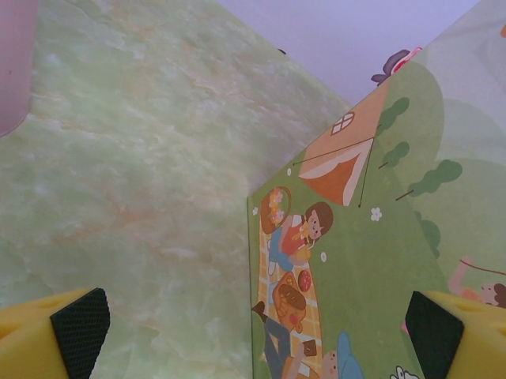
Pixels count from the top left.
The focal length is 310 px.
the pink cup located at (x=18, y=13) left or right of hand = left
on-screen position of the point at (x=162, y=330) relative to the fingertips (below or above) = below
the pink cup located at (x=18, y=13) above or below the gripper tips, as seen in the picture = above
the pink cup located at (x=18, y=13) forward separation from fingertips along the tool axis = 11.5 centimeters
